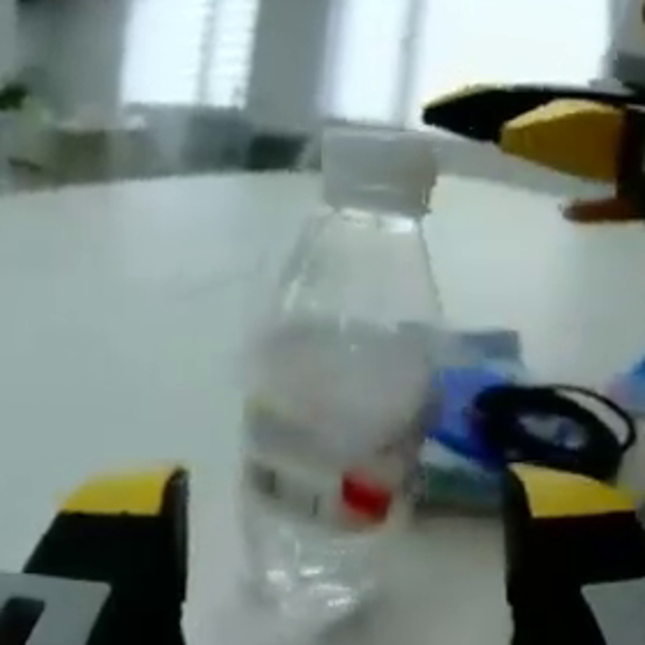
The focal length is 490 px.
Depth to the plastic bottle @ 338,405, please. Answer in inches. I'd say 4.6 in.
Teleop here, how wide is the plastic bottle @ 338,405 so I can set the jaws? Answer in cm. It's about 4.8 cm across.
